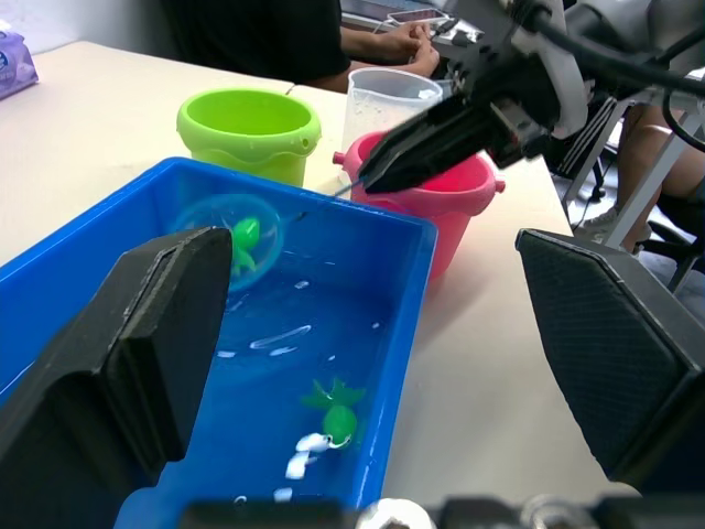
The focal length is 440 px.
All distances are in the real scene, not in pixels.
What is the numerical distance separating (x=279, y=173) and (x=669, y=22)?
229 millimetres

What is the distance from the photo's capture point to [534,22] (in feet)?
0.603

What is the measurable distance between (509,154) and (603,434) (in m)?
0.173

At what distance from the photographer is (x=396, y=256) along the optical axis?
9.68 inches

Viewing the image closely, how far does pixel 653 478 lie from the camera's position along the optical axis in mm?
62

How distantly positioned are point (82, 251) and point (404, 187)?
0.177m

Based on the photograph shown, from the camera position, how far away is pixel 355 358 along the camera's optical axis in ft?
0.837

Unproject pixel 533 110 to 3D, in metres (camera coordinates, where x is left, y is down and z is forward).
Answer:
(-0.088, -0.074, 0.208)

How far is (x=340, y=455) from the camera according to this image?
0.673 feet

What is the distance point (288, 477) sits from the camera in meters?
0.192

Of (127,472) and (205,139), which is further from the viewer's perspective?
(205,139)

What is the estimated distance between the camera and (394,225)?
22.8 cm

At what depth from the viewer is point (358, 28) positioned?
1094 mm

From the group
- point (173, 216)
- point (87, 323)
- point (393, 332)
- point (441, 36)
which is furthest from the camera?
point (441, 36)

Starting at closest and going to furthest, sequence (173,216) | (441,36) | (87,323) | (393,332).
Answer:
(87,323) < (393,332) < (173,216) < (441,36)

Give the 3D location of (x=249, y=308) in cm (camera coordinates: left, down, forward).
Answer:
(6.4, 2.8, 27.2)

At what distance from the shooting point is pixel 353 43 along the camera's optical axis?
41.13 inches

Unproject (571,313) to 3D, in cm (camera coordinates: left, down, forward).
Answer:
(-3.9, 0.9, 7.8)

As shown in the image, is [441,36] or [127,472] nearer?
[127,472]

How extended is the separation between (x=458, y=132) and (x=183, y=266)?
17.7 centimetres

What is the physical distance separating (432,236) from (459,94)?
0.076 meters

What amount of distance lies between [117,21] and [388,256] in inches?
32.49

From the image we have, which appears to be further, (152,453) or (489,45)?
(489,45)
